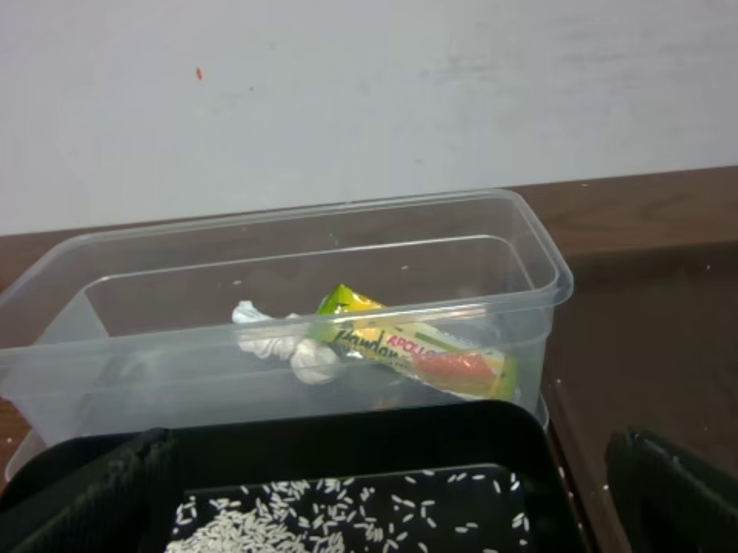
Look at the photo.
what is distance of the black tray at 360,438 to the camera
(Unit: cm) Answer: Somewhere near 27.7 cm.
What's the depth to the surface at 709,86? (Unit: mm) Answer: Roughly 535 mm.
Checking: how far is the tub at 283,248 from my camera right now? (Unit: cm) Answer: Roughly 36.2 cm from the viewpoint.
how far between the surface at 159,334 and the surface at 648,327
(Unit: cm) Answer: It's about 32.7 cm.
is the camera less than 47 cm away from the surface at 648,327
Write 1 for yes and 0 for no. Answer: 1
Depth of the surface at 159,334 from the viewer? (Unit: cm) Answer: It's roughly 24.6 cm from the lens.
